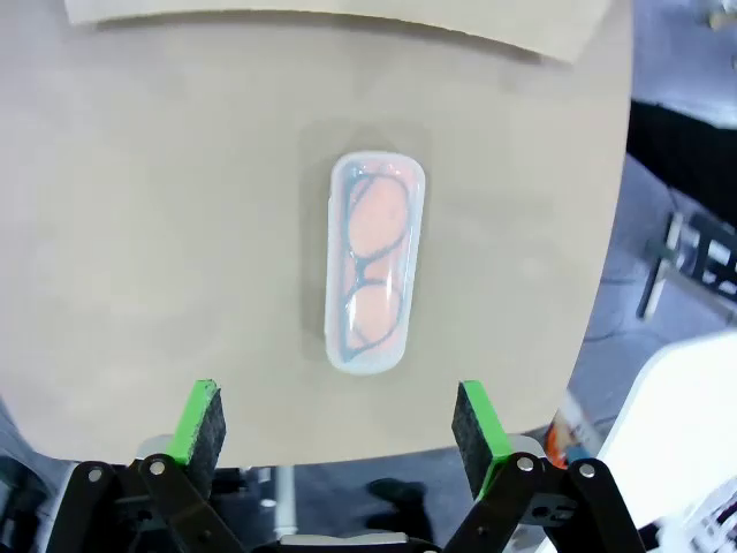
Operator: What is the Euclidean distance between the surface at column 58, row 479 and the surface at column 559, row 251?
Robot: approx. 215.2 cm
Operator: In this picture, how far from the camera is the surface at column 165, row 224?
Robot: approx. 26.4 cm
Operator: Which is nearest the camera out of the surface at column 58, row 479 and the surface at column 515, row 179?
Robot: the surface at column 515, row 179
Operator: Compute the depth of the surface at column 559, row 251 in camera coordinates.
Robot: approx. 32.7 cm
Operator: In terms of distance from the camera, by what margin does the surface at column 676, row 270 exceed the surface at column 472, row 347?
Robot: approx. 104.7 cm
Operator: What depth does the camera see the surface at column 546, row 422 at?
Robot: approx. 42.7 cm
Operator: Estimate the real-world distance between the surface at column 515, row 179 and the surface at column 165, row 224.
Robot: approx. 25.5 cm
